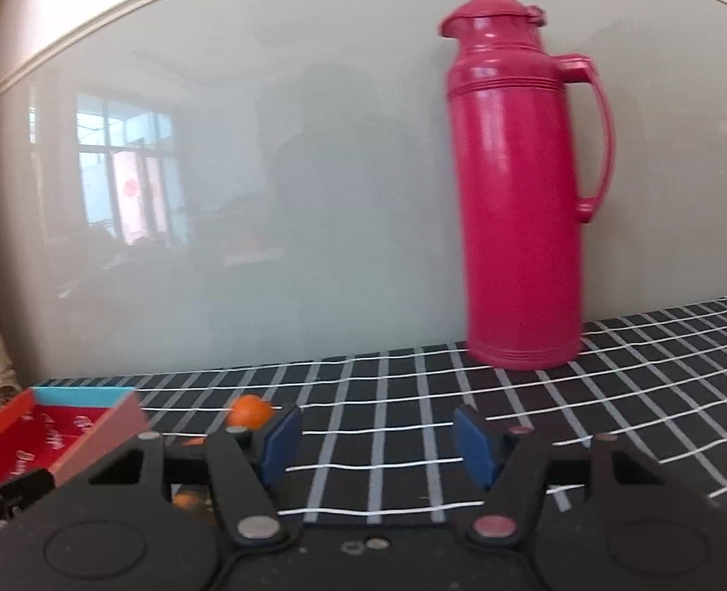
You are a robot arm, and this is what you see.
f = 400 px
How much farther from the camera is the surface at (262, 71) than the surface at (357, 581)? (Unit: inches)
14.9
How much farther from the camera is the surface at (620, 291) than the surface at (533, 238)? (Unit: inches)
4.5
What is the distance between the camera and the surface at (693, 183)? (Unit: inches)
16.3
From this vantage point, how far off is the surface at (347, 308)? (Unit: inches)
19.1
